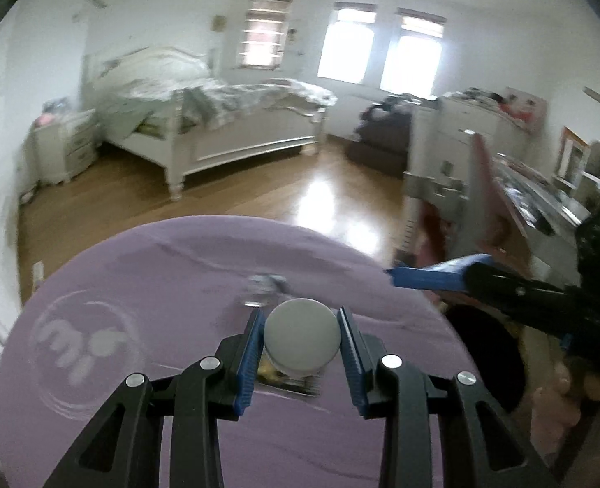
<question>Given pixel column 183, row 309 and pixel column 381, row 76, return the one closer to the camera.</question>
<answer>pixel column 183, row 309</answer>
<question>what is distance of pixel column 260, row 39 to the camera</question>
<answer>roughly 302.0 cm</answer>
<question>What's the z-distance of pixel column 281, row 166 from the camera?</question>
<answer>roughly 223.7 cm</answer>
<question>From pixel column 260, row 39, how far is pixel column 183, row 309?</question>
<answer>roughly 436.6 cm</answer>
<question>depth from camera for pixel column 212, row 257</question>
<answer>roughly 32.0 cm</answer>
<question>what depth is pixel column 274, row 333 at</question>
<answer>roughly 9.8 cm</answer>
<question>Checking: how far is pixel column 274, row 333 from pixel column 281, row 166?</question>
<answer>roughly 227.1 cm</answer>
